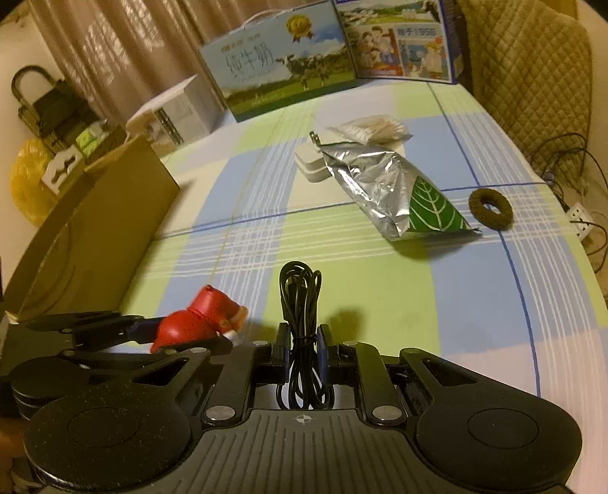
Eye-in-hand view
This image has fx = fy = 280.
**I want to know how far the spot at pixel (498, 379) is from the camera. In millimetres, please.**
Maybe 153 millimetres.

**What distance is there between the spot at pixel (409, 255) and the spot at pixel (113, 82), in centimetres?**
Roughly 198.2 centimetres.

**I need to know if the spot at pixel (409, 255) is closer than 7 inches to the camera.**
No

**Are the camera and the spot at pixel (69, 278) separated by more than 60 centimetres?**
No

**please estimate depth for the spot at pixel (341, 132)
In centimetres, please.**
It's 33.2 centimetres away.

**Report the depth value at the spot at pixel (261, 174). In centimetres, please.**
I'd say 39.7 centimetres.

